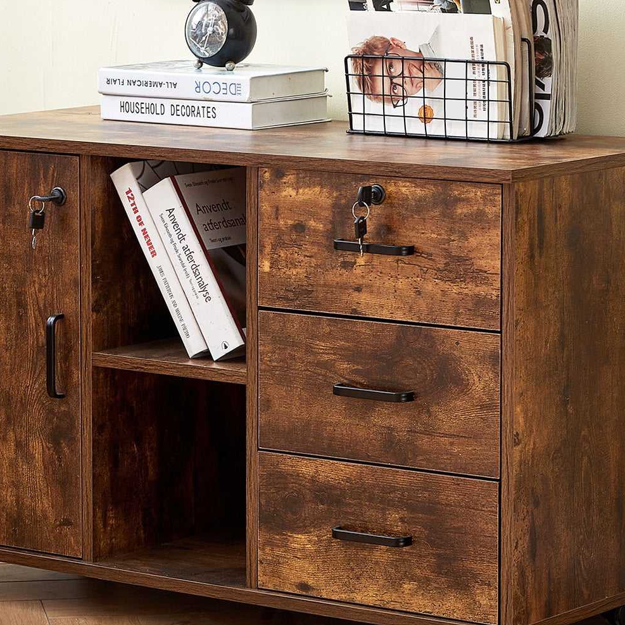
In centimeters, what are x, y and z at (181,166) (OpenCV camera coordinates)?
(-18, -20, 400)

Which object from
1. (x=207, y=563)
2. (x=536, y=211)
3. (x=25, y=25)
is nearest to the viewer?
(x=536, y=211)

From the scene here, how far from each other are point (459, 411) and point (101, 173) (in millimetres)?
691

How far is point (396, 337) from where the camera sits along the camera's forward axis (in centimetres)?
348

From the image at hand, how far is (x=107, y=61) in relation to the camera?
477 cm

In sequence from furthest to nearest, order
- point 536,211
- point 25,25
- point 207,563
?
point 25,25
point 207,563
point 536,211

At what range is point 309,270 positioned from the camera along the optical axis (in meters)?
3.57

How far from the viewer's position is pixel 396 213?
11.3 ft

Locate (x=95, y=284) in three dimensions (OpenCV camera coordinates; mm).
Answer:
(-290, -37, 3908)

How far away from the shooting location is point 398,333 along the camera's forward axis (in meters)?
3.48

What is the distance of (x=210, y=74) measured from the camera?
4.01 m

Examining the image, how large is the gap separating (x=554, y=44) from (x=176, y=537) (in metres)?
0.97

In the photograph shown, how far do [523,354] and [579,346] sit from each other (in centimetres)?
18

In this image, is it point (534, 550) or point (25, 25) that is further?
point (25, 25)

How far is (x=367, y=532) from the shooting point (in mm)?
3573

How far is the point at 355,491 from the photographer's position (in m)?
3.58

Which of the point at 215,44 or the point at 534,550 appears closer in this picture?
the point at 534,550

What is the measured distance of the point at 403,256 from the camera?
11.3 ft

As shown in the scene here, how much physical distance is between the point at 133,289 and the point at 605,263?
0.74 meters

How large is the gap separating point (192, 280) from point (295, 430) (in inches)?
12.5

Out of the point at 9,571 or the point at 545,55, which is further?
the point at 9,571

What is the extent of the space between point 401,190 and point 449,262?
0.36 feet

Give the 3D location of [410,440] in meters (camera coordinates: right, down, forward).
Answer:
(0.12, 0.15, 3.50)
